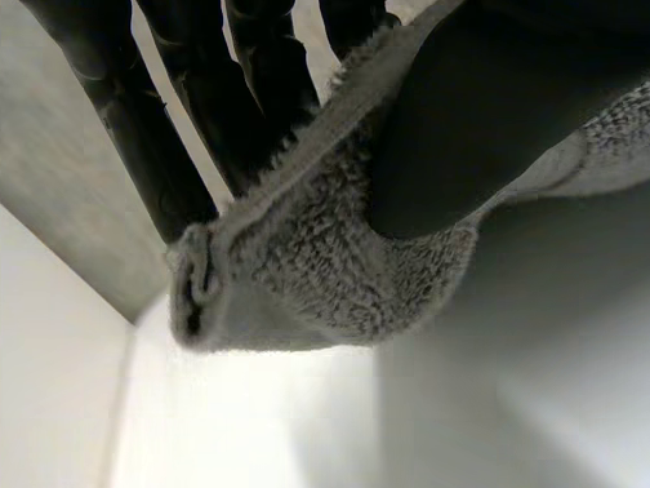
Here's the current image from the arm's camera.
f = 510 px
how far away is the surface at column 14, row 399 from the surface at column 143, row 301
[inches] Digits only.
12.2
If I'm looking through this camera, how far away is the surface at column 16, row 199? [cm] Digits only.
63.5
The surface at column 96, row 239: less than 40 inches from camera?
Yes
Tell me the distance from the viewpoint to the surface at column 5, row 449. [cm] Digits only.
36.3
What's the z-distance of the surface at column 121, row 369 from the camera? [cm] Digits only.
57.5
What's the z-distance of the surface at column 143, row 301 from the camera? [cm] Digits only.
71.0
